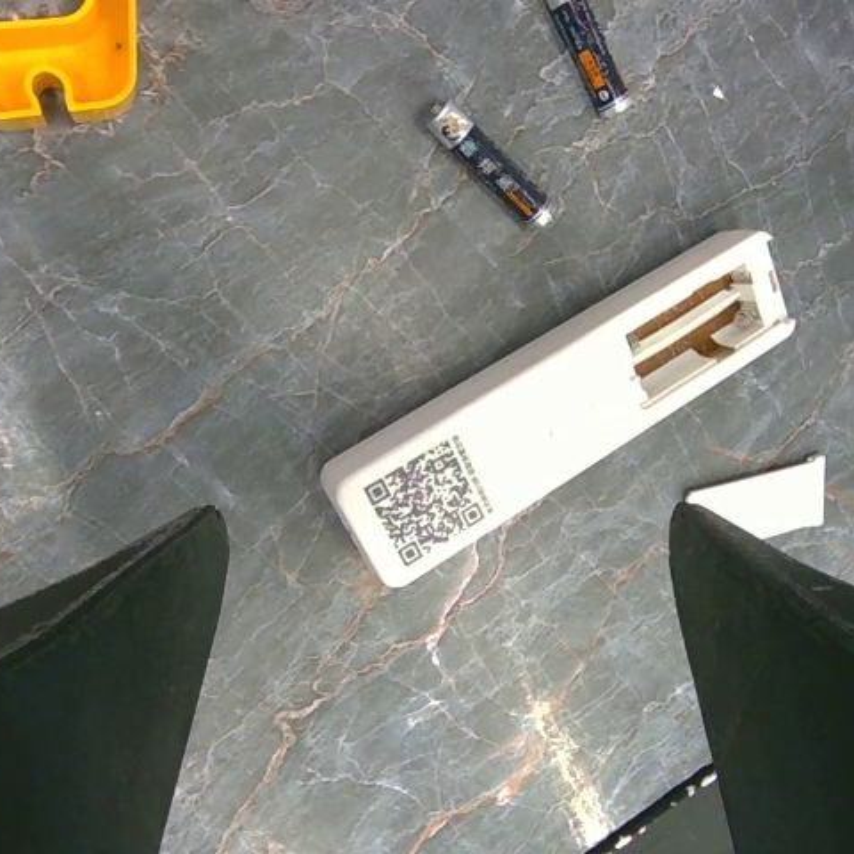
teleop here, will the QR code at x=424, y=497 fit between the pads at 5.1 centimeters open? yes
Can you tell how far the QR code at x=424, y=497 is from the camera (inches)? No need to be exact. 8
